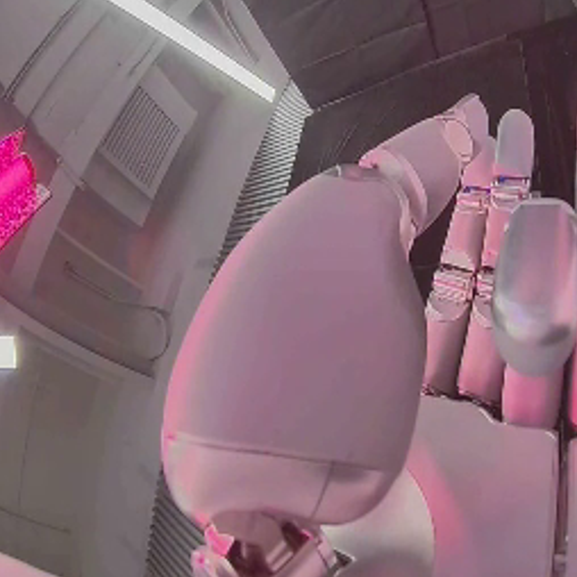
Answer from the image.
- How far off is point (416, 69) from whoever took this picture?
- 1.07 metres
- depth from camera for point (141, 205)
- 1.73 metres
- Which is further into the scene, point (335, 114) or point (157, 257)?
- point (157, 257)
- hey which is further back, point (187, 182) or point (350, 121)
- point (187, 182)
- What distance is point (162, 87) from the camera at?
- 1.66 metres
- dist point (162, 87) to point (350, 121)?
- 1.18 metres
